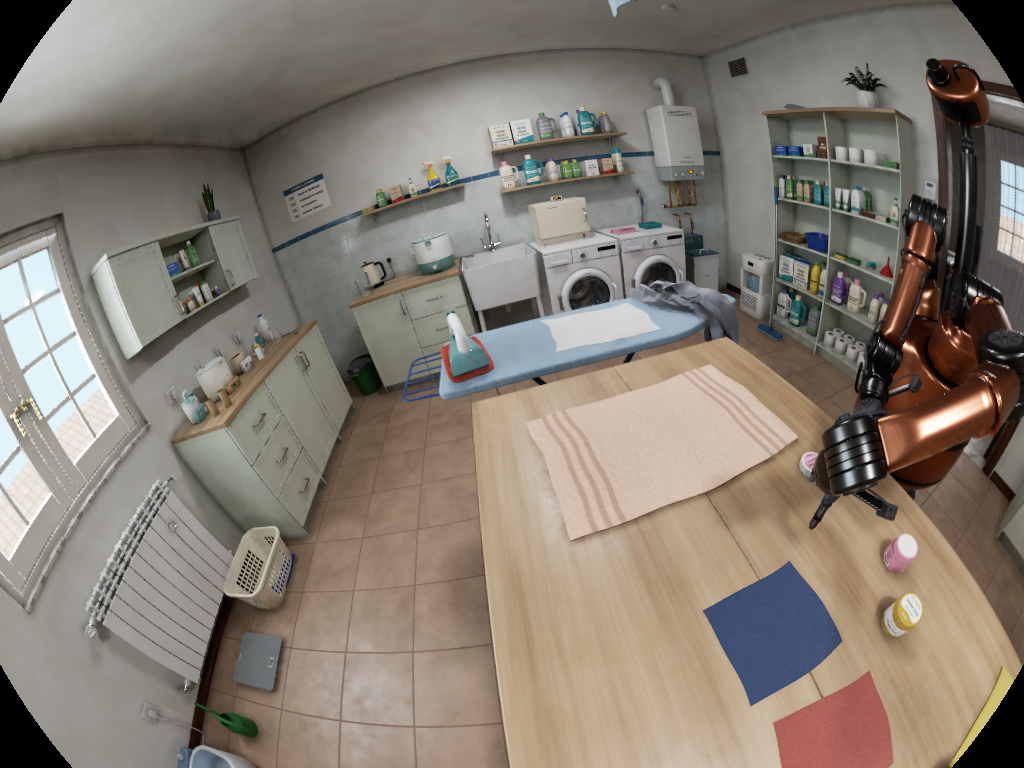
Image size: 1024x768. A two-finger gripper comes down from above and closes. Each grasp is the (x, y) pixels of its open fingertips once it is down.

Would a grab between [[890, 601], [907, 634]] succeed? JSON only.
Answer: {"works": true}

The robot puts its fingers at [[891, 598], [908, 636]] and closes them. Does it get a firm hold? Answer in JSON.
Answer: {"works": true}

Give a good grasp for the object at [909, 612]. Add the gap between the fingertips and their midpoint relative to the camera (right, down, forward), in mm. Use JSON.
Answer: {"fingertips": [[890, 598], [907, 638]], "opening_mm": 76, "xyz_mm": [552, 334, 189]}

